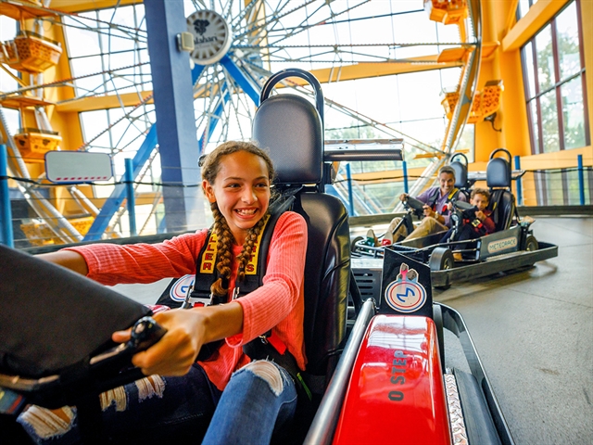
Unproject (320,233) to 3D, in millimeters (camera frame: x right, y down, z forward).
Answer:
(62, 28, 1137)

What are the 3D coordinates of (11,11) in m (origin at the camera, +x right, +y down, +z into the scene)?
(-4.48, -3.31, 6.80)

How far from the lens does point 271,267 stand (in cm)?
92

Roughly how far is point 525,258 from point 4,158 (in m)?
4.44

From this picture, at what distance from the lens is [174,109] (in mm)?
5453

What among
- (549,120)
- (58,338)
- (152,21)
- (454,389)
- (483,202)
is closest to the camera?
(58,338)

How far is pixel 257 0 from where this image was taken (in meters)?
7.18

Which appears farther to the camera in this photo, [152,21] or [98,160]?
[152,21]

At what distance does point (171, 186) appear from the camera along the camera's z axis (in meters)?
5.28

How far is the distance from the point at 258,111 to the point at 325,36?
12334 mm

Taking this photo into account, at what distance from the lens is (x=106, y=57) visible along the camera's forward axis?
1459 centimetres

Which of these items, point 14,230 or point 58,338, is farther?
point 14,230

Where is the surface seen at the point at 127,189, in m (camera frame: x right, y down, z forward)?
(-1.95, -0.38, 4.98)

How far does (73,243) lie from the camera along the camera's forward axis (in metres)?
4.26

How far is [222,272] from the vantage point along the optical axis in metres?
1.01

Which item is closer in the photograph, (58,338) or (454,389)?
(58,338)

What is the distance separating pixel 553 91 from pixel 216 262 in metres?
10.7

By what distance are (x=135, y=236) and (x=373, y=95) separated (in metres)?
10.4

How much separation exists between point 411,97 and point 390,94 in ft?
2.14

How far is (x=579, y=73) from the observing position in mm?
8047

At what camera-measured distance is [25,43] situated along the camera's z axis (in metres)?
6.98

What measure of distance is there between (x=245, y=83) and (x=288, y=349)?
6.43 m

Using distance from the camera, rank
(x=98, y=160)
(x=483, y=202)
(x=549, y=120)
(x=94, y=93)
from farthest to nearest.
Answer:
(x=549, y=120), (x=94, y=93), (x=98, y=160), (x=483, y=202)
